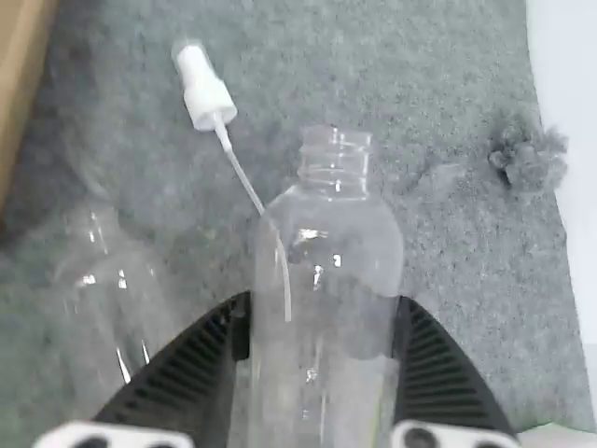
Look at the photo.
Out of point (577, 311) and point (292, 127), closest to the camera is point (292, 127).
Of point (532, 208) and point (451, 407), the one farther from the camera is point (532, 208).
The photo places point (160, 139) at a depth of 20.2 cm.
